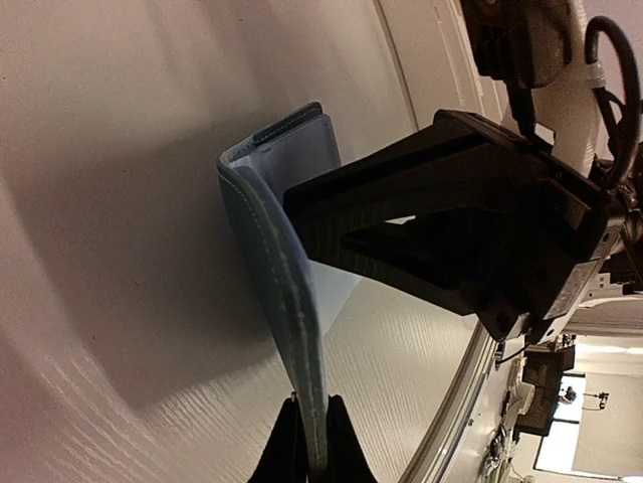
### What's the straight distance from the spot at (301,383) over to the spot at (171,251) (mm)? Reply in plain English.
It comes to 75 mm.

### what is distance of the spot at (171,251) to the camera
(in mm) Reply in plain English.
Maybe 123 mm.

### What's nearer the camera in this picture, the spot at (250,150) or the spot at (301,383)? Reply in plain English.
Looks like the spot at (301,383).

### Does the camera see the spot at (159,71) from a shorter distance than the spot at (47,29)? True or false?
false

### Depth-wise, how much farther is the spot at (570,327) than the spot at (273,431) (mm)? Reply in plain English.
602 mm, approximately.

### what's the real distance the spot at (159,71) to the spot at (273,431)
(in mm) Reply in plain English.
~130 mm

